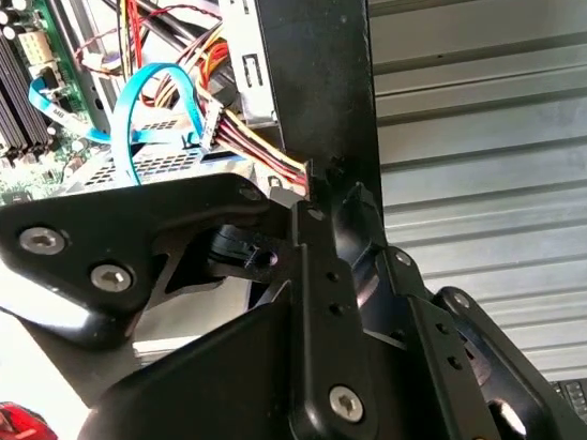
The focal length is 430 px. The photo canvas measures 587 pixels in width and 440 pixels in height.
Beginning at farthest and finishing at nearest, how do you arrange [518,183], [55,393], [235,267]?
[518,183] > [235,267] > [55,393]

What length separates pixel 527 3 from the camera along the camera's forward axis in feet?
0.953

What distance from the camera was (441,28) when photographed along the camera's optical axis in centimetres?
29.9

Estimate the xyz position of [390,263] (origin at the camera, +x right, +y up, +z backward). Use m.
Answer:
(0.030, -0.013, -0.128)

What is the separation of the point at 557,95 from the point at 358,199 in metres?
0.260

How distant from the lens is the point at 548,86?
1.044 feet

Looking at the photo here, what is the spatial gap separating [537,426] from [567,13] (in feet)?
1.019

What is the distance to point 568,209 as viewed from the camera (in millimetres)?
371

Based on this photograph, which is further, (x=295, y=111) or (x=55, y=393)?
(x=295, y=111)

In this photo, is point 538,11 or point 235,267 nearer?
point 235,267

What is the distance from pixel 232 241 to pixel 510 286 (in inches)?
15.20

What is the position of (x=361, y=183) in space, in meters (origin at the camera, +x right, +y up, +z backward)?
(0.026, 0.014, -0.165)

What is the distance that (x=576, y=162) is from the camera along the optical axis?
0.348 m

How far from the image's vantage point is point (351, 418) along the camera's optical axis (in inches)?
2.54

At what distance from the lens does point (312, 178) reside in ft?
0.519

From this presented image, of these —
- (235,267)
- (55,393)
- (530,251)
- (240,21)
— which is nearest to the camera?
(55,393)

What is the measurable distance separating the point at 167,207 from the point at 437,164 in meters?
0.300

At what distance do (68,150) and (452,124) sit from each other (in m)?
0.301

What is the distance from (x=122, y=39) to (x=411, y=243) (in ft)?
0.935

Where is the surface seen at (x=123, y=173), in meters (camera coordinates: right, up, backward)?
(-0.069, 0.019, -0.174)

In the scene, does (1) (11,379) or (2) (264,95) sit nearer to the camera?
(1) (11,379)

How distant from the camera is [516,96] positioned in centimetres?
32.3

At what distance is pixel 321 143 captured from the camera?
0.159 m
